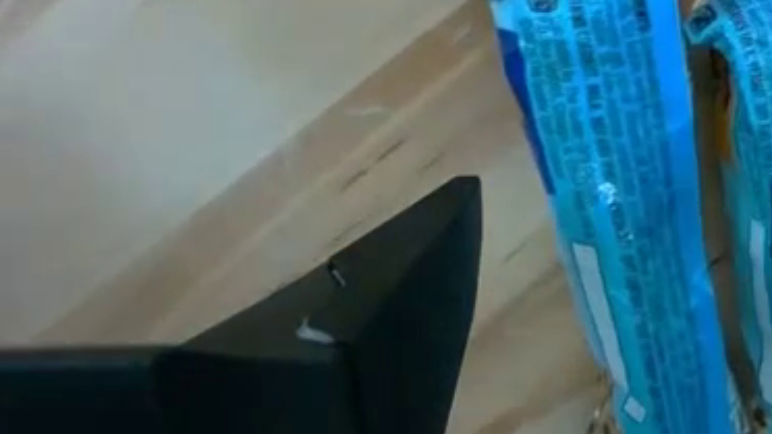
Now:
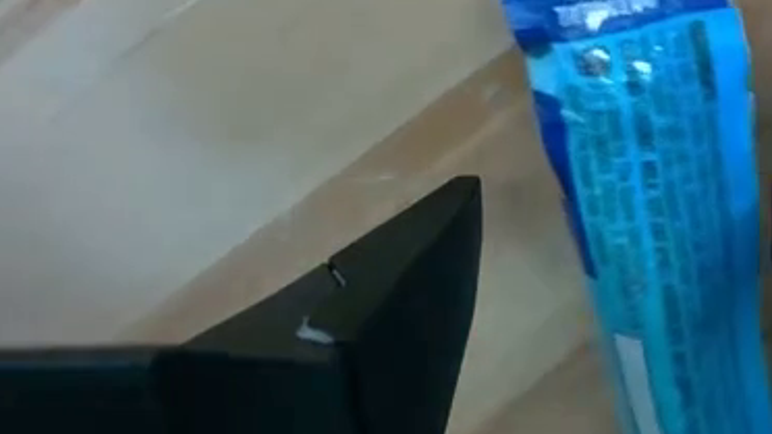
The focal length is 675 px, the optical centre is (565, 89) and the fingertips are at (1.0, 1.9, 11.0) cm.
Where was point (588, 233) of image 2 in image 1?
[545, 150]
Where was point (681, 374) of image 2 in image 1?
[631, 276]
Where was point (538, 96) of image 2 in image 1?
[501, 33]
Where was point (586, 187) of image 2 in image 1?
[541, 110]
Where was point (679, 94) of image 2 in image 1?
[617, 25]
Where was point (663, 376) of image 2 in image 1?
[614, 279]
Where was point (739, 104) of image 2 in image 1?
[670, 34]
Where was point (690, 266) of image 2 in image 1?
[633, 178]
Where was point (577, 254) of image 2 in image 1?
[538, 171]
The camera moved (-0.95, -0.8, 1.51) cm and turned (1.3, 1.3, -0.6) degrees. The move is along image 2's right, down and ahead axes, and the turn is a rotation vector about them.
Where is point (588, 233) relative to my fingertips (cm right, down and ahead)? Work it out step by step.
Match in image 1: (545, 150)
Lens distortion: small
Without the rotation = (545, 150) rotated by (-1.3, -1.3, 0.6) degrees = (529, 165)
Parallax in y = 165 - 233 = -68 px
Pixels from centre = 165 - 89 = 76 px
Depth = (focal length · move down - pixels from centre · move ahead) / parallax = (675 · (-0.8) - 76 · 1.51) / (-68) = (-540 - 114.76) / (-68) = -654.76 / (-68) = 9.6 cm
Right of the camera = (x - centre x) · depth / focal length = (588 - 565) · 9.6 / 675 = 0.3 cm
Down from the camera = (y - centre y) · depth / focal length = (233 - 89) · 9.6 / 675 = 2.0 cm
Offset = (right, down, depth) - fingertips = (0.3, 2.0, 9.6) - (1.0, 1.9, 11.0) = (-0.7, 0.1, -1.4) cm
Between the fingers? yes
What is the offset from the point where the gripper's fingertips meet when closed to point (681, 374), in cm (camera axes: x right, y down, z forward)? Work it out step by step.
Match in image 1: (631, 276)
Lens distortion: small
Without the rotation = (631, 276) rotated by (-1.3, -1.3, 0.6) degrees = (614, 293)
Parallax in y = 293 - 374 = -81 px
Pixels from centre = 293 - 89 = 204 px
Depth = (focal length · move down - pixels from centre · move ahead) / parallax = (675 · (-0.8) - 204 · 1.51) / (-81) = (-540 - 308.04) / (-81) = -848.04 / (-81) = 10.5 cm
Right of the camera = (x - centre x) · depth / focal length = (681 - 565) · 10.5 / 675 = 1.8 cm
Down from the camera = (y - centre y) · depth / focal length = (374 - 89) · 10.5 / 675 = 4.4 cm
Offset = (right, down, depth) - fingertips = (1.8, 4.4, 10.5) - (1.0, 1.9, 11.0) = (0.8, 2.5, -0.5) cm
Between the fingers? no
